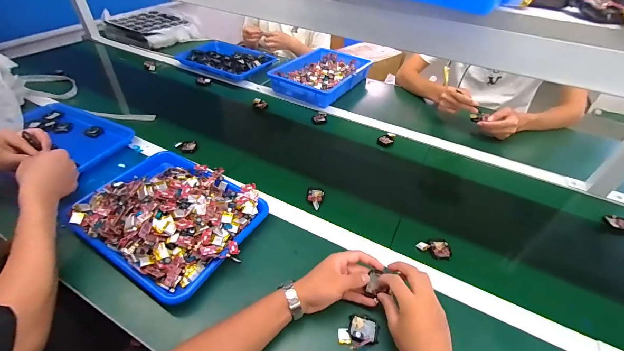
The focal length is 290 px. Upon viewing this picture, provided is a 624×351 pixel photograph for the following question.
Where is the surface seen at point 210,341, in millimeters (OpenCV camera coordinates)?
(-136, 222, 393)

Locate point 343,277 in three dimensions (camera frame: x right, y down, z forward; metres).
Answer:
(0.048, 0.156, 0.447)

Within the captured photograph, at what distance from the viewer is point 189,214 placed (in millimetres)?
537

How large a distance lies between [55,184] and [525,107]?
1.356 meters

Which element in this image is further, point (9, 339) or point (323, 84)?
point (323, 84)

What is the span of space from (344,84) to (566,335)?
788 millimetres

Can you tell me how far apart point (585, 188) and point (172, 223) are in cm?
92.1

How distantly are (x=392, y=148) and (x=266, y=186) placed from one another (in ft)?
1.177

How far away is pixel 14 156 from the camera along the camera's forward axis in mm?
574

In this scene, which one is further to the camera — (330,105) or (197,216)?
(330,105)

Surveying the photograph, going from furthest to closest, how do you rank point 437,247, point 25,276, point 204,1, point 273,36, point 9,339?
point 273,36 → point 437,247 → point 204,1 → point 25,276 → point 9,339

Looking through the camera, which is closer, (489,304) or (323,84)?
(489,304)

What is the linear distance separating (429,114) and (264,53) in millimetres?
673

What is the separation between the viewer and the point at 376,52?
2505 mm

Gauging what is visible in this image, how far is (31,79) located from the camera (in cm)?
90.4

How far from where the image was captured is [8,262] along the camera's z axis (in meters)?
0.422

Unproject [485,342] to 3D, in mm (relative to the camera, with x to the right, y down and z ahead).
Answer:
(280, 268, 472)

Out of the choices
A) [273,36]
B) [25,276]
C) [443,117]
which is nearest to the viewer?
[25,276]

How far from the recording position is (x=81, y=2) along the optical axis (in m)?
1.130

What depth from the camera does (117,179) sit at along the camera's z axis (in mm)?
626

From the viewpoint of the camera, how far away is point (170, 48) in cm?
129.5

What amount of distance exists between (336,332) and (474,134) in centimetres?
75.5

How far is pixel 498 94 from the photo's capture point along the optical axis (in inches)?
40.04
